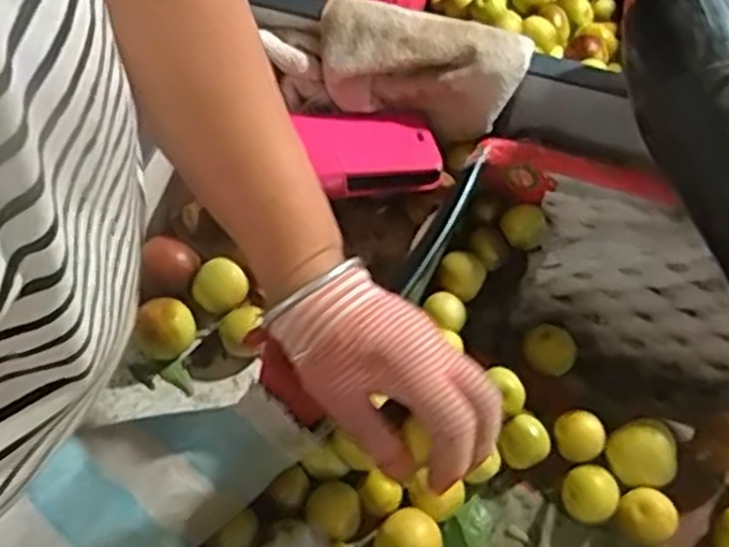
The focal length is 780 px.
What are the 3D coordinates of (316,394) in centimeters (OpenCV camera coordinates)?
(-2.5, 6.3, 40.4)

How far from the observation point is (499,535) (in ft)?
1.579

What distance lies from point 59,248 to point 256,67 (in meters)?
0.174

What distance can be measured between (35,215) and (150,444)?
8.18 inches

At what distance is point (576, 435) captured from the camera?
0.492 metres

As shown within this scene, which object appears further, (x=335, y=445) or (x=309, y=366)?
(x=335, y=445)

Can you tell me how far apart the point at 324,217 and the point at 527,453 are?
7.93 inches

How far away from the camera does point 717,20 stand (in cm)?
47.8

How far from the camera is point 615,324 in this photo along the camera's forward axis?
592 millimetres

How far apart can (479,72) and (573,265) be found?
154 mm

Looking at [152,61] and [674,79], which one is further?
[674,79]

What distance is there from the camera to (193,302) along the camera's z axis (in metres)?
0.531

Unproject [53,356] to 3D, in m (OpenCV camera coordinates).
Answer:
(-0.120, 0.032, 0.300)

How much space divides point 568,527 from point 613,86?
0.973 ft

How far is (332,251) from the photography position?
1.378 ft

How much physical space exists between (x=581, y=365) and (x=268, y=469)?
28.2cm

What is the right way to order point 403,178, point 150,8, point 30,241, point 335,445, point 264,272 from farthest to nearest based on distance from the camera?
1. point 403,178
2. point 335,445
3. point 264,272
4. point 150,8
5. point 30,241

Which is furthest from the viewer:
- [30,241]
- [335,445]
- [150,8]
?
[335,445]

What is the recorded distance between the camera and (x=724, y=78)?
461 mm

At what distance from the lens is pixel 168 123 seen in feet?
1.292

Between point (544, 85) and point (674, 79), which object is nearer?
point (674, 79)

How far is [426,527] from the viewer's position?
1.478 ft

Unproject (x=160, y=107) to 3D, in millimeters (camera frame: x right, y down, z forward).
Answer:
(-102, -83, 389)
